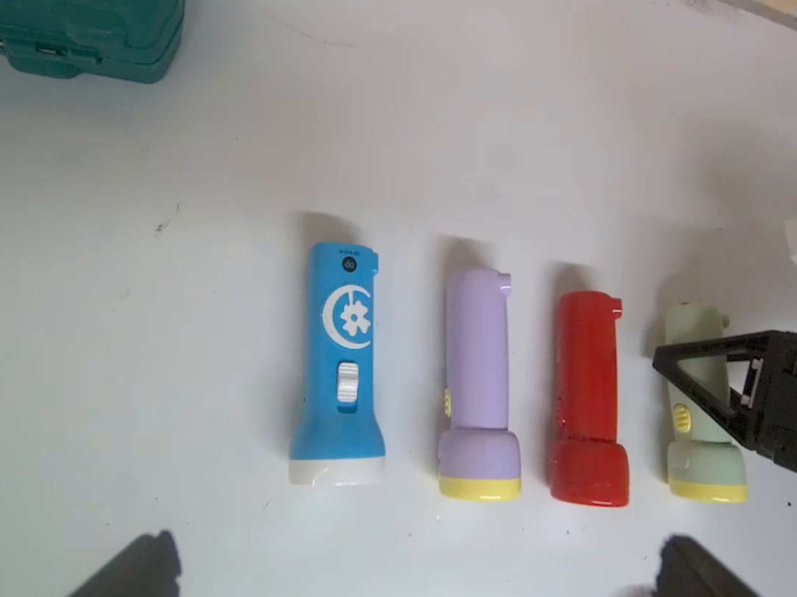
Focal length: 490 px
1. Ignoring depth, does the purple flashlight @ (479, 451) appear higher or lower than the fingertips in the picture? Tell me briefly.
In the picture, the purple flashlight @ (479, 451) appears higher than the fingertips.
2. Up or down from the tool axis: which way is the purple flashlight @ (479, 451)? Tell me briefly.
Shift down.
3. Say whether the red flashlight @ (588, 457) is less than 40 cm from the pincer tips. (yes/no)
Yes.
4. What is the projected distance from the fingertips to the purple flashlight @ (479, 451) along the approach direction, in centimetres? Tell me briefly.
Around 13.5 cm to go.
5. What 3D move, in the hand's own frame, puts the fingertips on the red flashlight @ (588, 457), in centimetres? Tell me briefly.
Shift 10.1 cm right, 12.8 cm down and 15.3 cm forward.
